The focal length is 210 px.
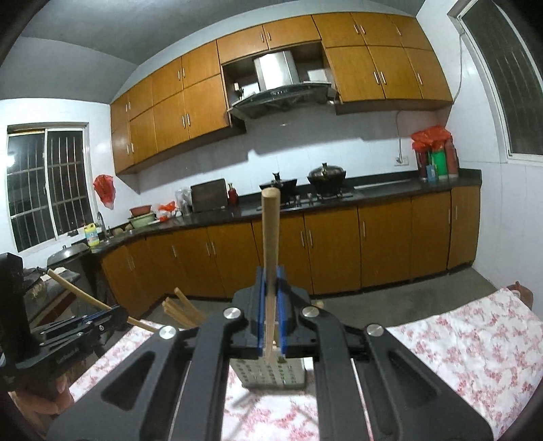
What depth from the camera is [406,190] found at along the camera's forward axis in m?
1.273

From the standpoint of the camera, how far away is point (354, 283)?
4.874 ft

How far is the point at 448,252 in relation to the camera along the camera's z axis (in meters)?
1.225

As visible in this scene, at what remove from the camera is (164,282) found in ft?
6.239

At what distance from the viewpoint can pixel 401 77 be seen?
1163mm

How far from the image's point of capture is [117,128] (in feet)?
6.082

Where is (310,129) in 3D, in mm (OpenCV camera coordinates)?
(377, -869, 1814)

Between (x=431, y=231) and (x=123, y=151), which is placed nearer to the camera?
(x=431, y=231)

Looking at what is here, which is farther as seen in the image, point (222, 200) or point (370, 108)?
point (222, 200)

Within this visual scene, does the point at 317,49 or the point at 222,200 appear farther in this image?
the point at 222,200

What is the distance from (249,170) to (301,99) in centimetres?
86.7

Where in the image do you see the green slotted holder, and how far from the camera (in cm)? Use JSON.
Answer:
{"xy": [272, 373], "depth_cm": 30.0}

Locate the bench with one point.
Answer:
(458, 339)

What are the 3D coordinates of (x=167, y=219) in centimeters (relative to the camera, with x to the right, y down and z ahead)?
(-113.8, -1.5, 211.3)

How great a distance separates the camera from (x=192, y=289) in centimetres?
182.9

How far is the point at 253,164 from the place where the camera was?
6.599ft

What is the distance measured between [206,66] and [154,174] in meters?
1.475

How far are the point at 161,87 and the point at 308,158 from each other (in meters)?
1.712

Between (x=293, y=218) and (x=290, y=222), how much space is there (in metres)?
0.033
